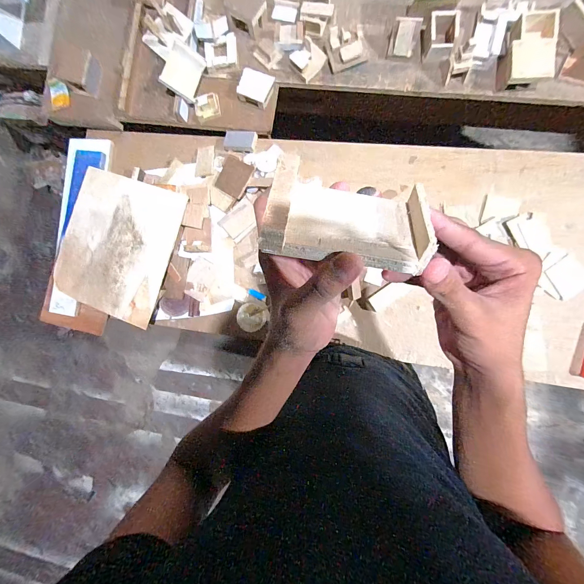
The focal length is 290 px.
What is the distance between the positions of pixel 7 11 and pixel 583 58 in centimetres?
138.3

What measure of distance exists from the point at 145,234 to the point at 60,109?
1.490ft

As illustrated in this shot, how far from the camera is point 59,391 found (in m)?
1.593

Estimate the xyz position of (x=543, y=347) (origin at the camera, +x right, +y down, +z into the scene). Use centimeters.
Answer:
(53.9, 12.0, 64.0)

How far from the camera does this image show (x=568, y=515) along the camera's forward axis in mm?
1313

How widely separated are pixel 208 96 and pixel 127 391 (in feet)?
4.814

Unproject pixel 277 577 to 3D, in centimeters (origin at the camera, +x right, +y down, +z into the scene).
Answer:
(-1.6, 31.0, 31.5)

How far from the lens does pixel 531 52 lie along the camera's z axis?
24.27 inches

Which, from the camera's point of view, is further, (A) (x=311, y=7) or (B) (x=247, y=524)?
(A) (x=311, y=7)

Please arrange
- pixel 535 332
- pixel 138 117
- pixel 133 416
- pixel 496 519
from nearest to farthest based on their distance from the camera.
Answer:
pixel 496 519 < pixel 535 332 < pixel 138 117 < pixel 133 416

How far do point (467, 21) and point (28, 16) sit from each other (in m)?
1.141

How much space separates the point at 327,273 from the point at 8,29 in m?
1.220

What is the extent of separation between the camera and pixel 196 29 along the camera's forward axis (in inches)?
28.05

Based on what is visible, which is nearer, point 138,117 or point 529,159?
point 529,159

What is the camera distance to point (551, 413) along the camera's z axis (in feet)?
4.246

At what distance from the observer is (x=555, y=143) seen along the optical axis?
1.272 meters

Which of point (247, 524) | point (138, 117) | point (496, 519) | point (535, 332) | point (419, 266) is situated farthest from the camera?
point (138, 117)

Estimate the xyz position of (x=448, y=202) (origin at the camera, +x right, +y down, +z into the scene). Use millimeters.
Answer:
(364, -209, 692)

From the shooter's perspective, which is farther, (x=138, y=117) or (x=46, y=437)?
(x=46, y=437)

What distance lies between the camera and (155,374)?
61.32 inches

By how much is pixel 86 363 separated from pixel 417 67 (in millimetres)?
1923

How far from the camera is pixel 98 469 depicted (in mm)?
1505

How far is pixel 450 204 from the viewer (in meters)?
0.691
